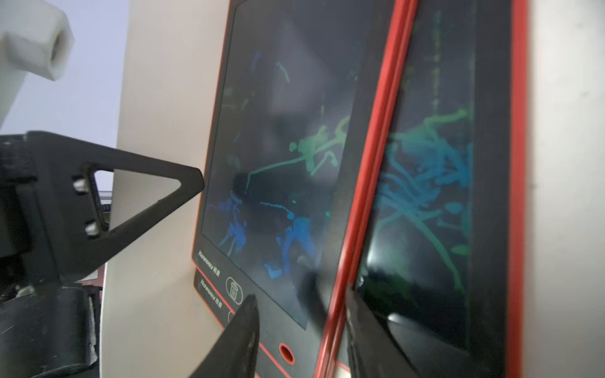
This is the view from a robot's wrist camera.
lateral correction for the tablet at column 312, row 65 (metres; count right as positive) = 0.006
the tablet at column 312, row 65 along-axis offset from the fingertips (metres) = 0.066
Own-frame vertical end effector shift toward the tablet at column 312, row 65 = up
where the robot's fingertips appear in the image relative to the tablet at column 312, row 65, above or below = below
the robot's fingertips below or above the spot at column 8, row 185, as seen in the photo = below
